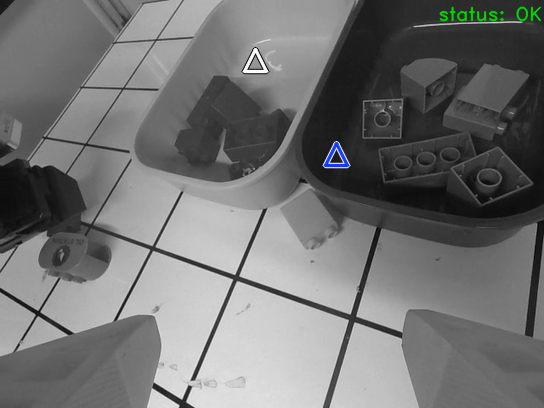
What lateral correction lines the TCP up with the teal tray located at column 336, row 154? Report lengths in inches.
Right 2.0 inches.

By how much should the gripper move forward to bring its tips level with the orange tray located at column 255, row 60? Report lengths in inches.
14.5 inches.

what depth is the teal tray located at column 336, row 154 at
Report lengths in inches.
11.2 inches.

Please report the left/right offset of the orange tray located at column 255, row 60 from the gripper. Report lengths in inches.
Left 0.9 inches.

